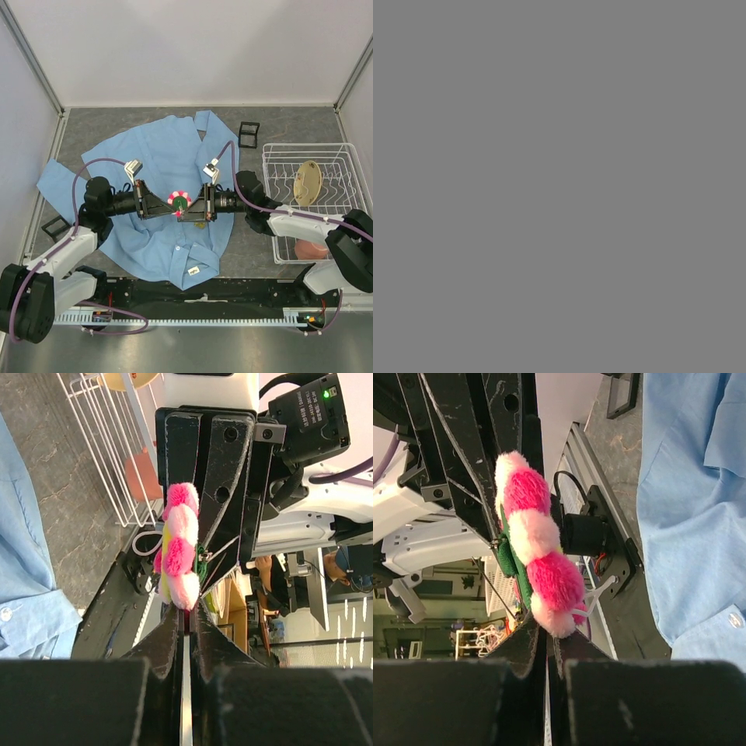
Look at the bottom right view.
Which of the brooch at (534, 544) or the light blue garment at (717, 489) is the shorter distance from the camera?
That's the brooch.
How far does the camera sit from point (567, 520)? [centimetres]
Approximately 44.3 centimetres.
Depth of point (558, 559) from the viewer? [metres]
0.087 metres.
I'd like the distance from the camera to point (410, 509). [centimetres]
32.9 centimetres, roughly.
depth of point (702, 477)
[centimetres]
It's about 27.3 centimetres away.
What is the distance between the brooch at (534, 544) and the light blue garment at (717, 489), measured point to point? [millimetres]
Just about 231 millimetres.
